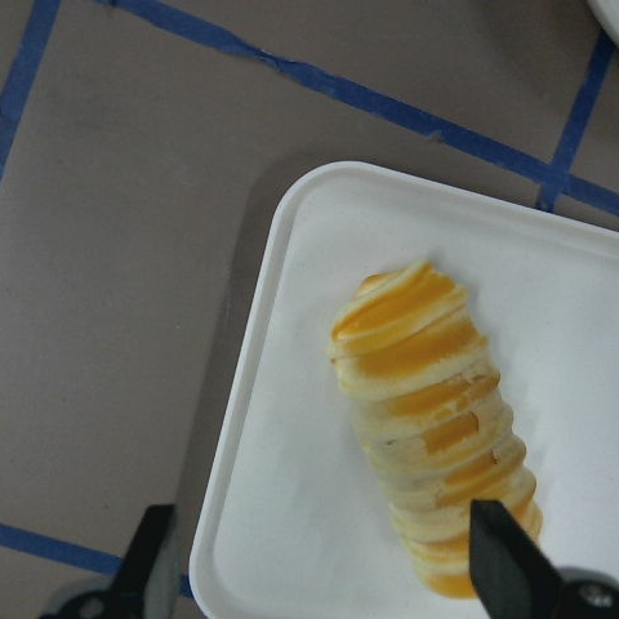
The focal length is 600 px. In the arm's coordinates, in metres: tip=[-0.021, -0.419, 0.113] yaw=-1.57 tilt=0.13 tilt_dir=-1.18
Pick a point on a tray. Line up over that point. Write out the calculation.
Tray: at (579, 303)
Where the gripper would land: (273, 419)
Gap right in the image ≈ 0.148 m
Gap up in the image ≈ 0.050 m
Image right, in the arm's axes = (cos(yaw), sin(yaw)) = (cos(-1.57), sin(-1.57)) = (0.001, -1.000)
Image up, in the arm's axes = (-sin(yaw), cos(yaw)) = (1.000, 0.001)
Move = gap right · image right + gap up · image up = 0.148 · (0.001, -1.000) + 0.050 · (1.000, 0.001) = (0.050, -0.148) m
Target = tip + move = (-0.021, -0.419) + (0.050, -0.148) = (0.029, -0.567) m
Length of the move = √(0.050² + (-0.148)²) = 0.156 m
Lined up already (within 0.02 m)? 0.156 ≥ 0.02, so no
